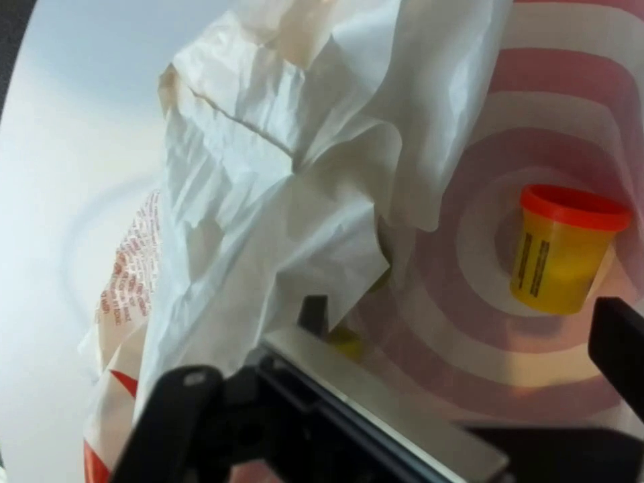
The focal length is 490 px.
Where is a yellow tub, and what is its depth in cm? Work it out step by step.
Pixel: (551, 264)
Edges: (560, 314), (578, 189)
Size in the image = sqrt((578 - 560)**2 + (314 - 189)**2) = 126 px
True size ~ 6.3 cm
Distance from the camera = focal length * true size / size in the image = 490 * 6.3 / 126 = 24.5 cm
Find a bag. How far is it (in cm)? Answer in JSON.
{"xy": [239, 282], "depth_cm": 15.3}
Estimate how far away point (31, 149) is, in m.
0.286
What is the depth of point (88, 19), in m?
0.266
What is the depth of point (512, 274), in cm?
27.7
